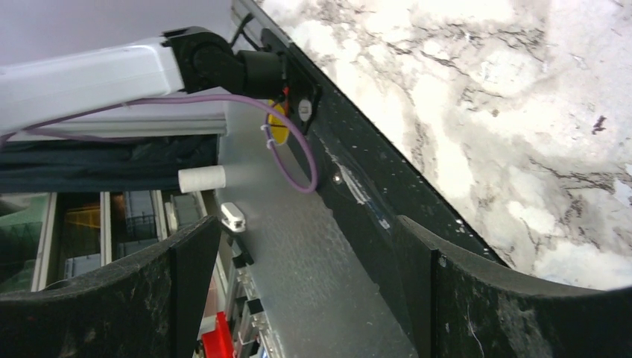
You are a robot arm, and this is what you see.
Q1. Point (x=81, y=342) — depth? Use a full sentence.
A1. From the viewpoint of this photo, point (x=81, y=342) is 62 mm away.

Q2. how far apart point (x=122, y=262) and point (x=399, y=289)
Use a full sentence.
A2. A string stretched from point (x=122, y=262) to point (x=399, y=289) would measure 248 mm.

Q3. Depth of point (x=157, y=303) from the viewer? Use a full sentence.
A3. Measured from the camera, point (x=157, y=303) is 90 mm away.

